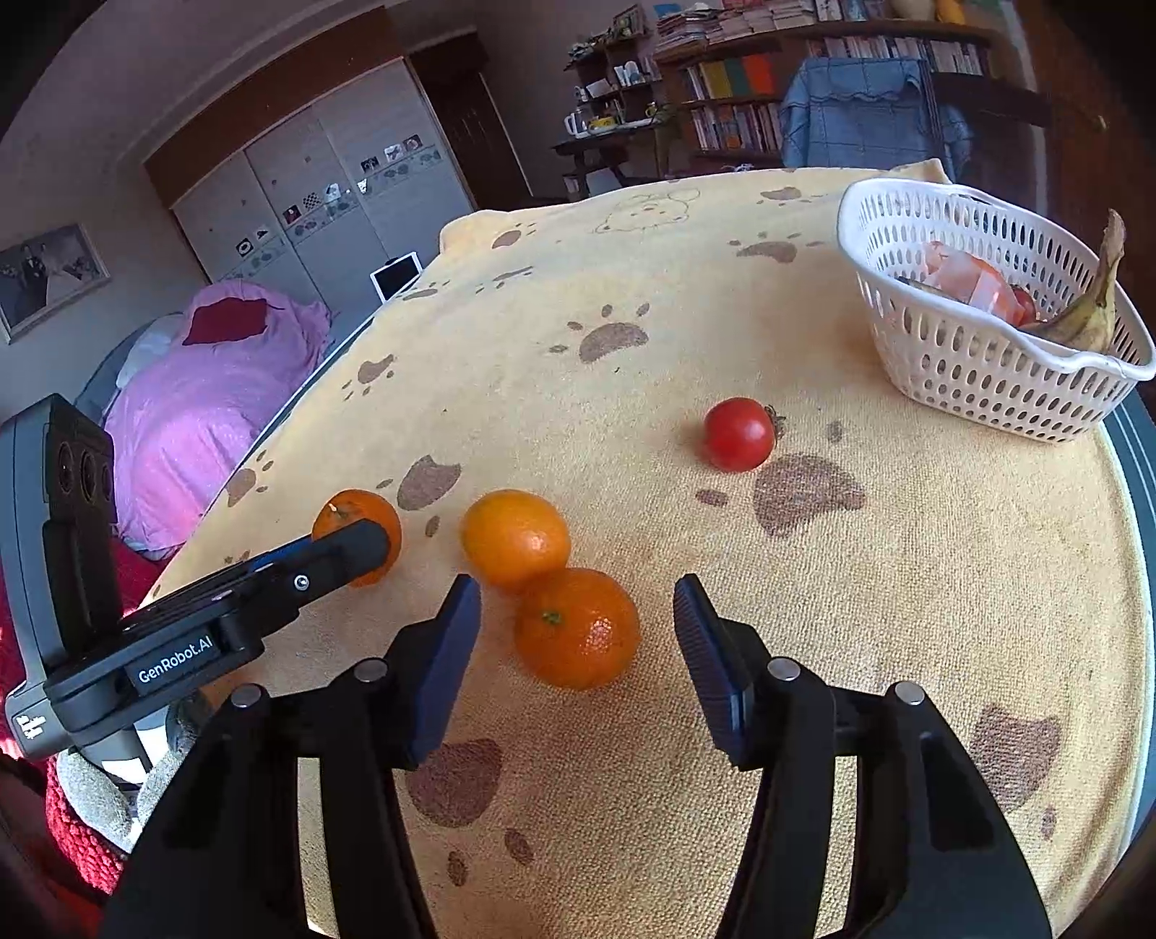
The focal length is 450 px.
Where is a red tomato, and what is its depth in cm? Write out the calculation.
Location: (740, 428)
Opposite edges: (738, 398), (741, 471)
Apparent size = sqrt((741 - 738)^2 + (471 - 398)^2) = 73 px
Real size ≈ 2.8 cm
Depth = focal length * real size / apparent size = 450 * 2.8 / 73 = 17.3 cm
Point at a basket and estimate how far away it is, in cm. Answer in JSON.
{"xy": [941, 366], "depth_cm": 12.3}
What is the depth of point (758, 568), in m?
0.144
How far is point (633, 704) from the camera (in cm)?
12.6
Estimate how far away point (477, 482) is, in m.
0.224
